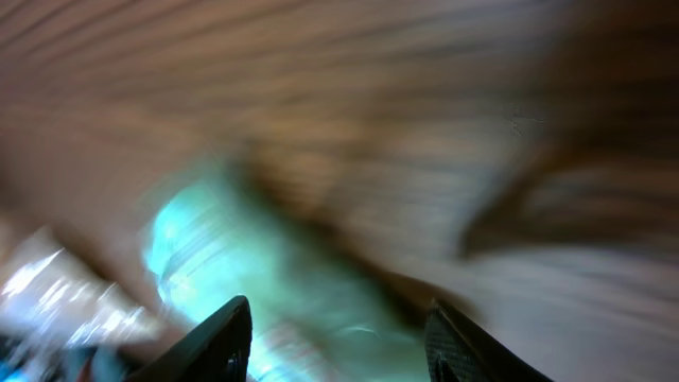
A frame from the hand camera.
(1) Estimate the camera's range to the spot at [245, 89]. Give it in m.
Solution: around 0.107 metres
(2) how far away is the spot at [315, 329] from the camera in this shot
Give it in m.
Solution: around 0.141 metres
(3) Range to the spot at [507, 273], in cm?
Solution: around 9.7 centimetres
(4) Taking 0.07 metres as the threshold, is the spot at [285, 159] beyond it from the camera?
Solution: yes
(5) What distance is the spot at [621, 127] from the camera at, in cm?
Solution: around 6.6 centimetres
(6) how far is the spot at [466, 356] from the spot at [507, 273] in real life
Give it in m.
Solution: around 0.041 metres
